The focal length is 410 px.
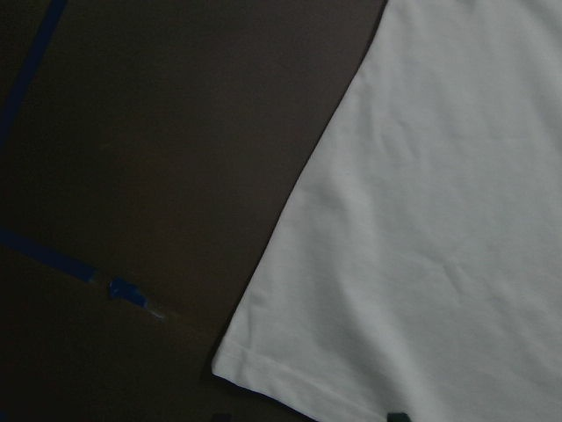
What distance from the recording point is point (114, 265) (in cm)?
24.8

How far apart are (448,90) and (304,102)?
87mm

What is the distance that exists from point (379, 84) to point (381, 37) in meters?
0.030

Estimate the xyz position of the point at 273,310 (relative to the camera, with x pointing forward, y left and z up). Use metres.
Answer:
(0.242, 0.005, -0.058)

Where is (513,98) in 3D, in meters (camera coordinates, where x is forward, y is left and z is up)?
(0.245, -0.140, 0.069)

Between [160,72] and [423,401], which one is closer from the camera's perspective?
[423,401]

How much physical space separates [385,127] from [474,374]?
15.2cm

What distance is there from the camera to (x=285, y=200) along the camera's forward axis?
247 millimetres

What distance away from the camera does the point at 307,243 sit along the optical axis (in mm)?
244

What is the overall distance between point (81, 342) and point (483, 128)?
274 millimetres

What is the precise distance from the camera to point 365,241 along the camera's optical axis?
0.796 feet

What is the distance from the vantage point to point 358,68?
9.87 inches

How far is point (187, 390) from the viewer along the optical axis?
241 mm

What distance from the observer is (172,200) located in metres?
0.249

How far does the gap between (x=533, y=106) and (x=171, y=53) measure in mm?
223

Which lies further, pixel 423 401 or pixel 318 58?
pixel 318 58

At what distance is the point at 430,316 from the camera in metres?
0.237

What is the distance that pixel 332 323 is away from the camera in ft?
0.786

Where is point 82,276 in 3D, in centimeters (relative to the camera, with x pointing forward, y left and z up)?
(24.8, 12.1, -3.8)

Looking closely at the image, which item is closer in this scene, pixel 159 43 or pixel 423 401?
pixel 423 401

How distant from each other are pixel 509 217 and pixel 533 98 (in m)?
0.074
